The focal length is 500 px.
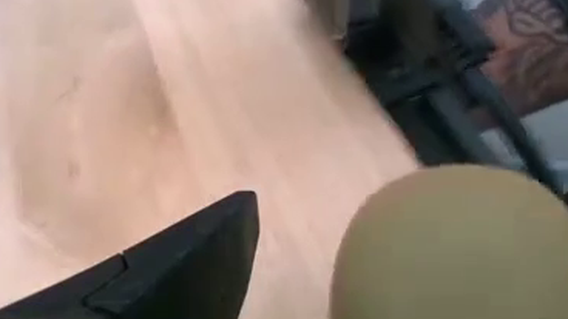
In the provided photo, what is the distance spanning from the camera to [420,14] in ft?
0.400

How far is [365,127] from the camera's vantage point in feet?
0.487

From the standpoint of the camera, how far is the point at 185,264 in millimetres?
79

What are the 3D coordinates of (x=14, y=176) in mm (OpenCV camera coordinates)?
(-77, 4, 160)

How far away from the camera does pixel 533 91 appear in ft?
1.697

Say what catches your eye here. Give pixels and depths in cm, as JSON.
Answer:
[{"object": "olive-green oval fruit", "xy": [490, 288], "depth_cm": 7.3}]

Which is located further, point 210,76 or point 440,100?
point 210,76

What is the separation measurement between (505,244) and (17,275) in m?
0.122

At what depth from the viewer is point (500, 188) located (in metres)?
0.084

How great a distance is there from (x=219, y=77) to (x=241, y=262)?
83 millimetres

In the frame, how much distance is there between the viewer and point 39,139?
0.545 feet

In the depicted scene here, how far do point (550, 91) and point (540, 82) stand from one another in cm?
1.9

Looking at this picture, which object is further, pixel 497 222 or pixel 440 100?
pixel 440 100

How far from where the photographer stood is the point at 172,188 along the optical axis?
5.83 inches

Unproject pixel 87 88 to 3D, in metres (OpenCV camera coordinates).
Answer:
(-0.063, -0.024, 0.175)

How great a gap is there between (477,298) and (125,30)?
0.519 feet

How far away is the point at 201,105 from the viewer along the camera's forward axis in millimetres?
163
